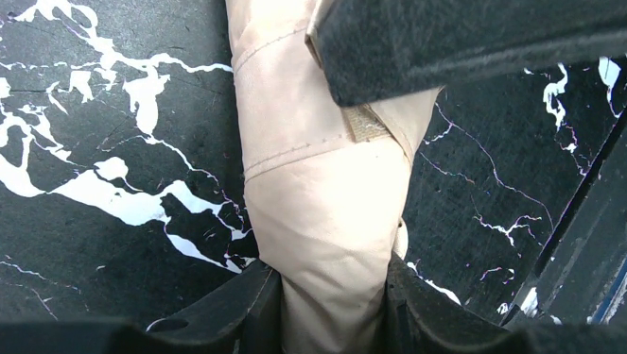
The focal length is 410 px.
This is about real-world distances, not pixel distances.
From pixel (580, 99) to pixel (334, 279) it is 17.5 cm.
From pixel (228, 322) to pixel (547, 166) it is 18.3 cm.
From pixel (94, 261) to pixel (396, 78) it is 11.1 cm.
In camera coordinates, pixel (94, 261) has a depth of 12.8 cm.
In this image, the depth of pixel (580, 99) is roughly 20.0 cm.
